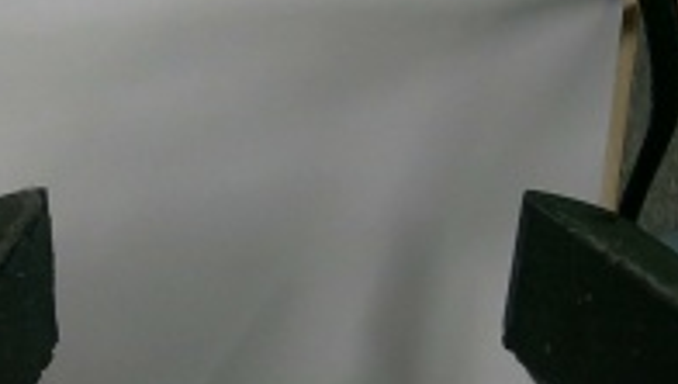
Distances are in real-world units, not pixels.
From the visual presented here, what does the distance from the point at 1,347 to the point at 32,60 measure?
5.31 inches

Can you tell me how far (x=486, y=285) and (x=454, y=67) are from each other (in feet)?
0.21

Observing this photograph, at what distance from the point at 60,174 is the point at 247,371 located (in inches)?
2.59

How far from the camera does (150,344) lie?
0.476ft

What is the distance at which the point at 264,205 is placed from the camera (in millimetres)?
168

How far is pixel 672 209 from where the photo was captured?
993mm

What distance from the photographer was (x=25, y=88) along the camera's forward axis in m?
0.18

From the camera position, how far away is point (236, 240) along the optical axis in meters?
0.16

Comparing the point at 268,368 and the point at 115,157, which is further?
the point at 115,157

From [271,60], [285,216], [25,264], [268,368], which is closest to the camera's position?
[25,264]

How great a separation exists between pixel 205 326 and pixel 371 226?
0.142 feet

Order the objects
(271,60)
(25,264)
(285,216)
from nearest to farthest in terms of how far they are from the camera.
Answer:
(25,264), (285,216), (271,60)

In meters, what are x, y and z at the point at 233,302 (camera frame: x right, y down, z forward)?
(-0.022, 0.023, 0.152)

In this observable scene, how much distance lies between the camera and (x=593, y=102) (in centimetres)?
19.8

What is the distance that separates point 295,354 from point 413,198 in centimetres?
4.7

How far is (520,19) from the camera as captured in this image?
0.21m

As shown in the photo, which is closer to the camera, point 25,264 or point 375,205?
point 25,264

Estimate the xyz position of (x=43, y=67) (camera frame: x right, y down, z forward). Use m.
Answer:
(-0.078, -0.033, 0.189)

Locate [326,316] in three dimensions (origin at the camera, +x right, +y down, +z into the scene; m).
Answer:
(-0.003, 0.025, 0.153)

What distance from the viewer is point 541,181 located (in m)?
0.18

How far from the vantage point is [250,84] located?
0.19m

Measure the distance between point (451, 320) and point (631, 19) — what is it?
113mm

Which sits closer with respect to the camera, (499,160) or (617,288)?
(617,288)
